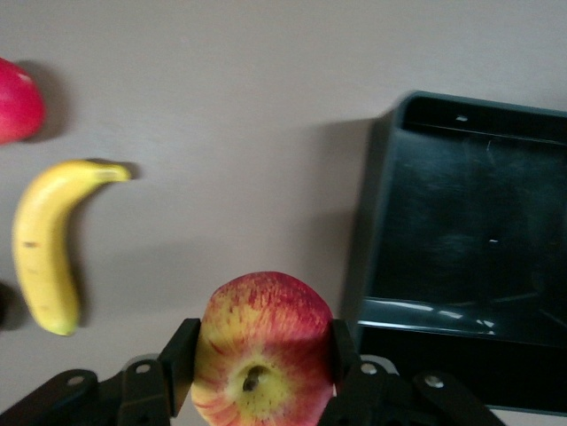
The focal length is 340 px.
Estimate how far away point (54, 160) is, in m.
0.339
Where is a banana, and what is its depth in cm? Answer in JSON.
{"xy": [48, 201], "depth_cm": 31.2}
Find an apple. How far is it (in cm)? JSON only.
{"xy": [262, 355], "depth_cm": 13.5}
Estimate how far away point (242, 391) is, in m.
0.138
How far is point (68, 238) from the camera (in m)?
0.357
